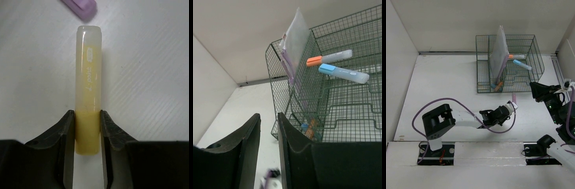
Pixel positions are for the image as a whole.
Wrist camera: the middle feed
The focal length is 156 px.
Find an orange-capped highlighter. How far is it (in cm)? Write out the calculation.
Location: (329, 59)
Opposite edges: (306, 63), (352, 53)
Span in pixels = √((352 - 306)² + (63 - 53)²) = 47 px
Physical span ≈ 11.4 cm
Distance = focal length × physical span / span in pixels = 156 × 11.4 / 47 = 37.8 cm
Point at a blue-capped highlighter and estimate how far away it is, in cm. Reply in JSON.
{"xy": [343, 73], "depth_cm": 34.0}
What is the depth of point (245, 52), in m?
0.86
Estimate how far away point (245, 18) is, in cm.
70.8
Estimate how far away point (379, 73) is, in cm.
57.6
